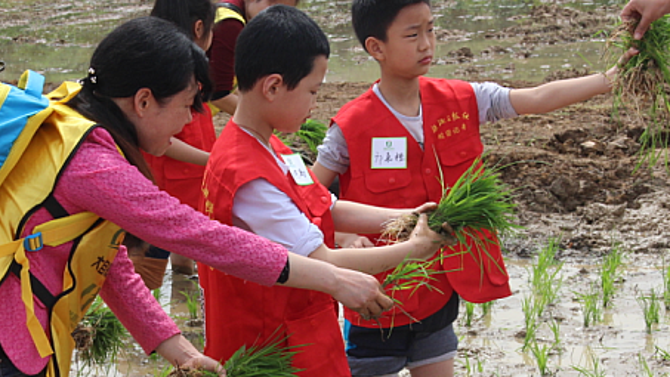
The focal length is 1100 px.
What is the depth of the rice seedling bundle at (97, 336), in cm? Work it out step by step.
Edge pixels: (113, 313), (80, 360)
Actual span ≈ 18.7 cm
Span in the image = √((113 - 80)² + (360 - 313)²) = 57 px
Distance from the camera = focal length × actual span / span in the image = 1100 × 18.7 / 57 = 360.9 cm
